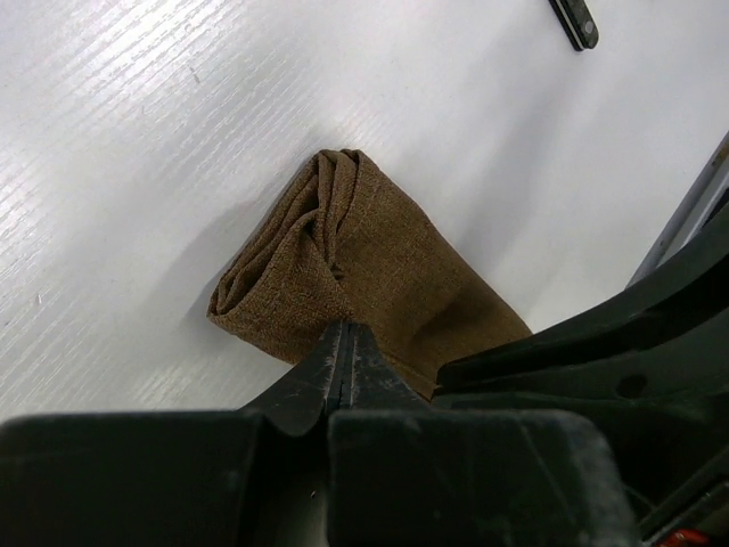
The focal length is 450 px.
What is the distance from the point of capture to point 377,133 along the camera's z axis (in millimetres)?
189

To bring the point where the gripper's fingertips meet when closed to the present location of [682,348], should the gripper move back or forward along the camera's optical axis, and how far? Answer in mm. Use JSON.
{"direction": "back", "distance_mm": 37}

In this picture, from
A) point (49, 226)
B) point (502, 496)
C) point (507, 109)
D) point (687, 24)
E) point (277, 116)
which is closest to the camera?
point (502, 496)

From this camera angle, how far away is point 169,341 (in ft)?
0.525

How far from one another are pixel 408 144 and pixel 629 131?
0.609 ft

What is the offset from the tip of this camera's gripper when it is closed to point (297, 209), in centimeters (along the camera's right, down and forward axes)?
(-2.0, -4.2, 1.5)

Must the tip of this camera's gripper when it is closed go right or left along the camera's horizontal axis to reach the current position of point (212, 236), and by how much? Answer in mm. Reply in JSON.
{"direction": "left", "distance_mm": 50}

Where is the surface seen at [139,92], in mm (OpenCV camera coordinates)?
(-72, -59, 139)

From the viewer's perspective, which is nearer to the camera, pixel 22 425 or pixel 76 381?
pixel 22 425

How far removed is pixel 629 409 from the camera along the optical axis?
12.4 cm

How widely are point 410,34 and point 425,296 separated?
11.4cm

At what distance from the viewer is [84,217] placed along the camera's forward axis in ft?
0.454

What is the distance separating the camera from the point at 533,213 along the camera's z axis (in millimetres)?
256

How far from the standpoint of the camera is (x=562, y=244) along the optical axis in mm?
278

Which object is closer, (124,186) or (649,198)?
(124,186)

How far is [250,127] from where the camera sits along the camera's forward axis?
0.160m

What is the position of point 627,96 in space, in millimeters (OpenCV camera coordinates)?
(166, -118, 283)

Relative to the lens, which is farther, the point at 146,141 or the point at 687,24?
the point at 687,24

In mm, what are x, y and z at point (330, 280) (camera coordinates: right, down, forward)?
(-13, 0, 161)

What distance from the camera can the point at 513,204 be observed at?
245mm

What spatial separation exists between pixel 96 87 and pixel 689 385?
7.21 inches

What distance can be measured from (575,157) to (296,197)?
187 millimetres

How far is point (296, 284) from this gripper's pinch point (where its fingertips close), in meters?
0.026

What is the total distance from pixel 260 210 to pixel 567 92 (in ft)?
0.630

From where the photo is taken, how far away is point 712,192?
37.0 centimetres

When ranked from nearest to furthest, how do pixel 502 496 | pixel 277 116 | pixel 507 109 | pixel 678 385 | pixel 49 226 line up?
1. pixel 502 496
2. pixel 678 385
3. pixel 49 226
4. pixel 277 116
5. pixel 507 109
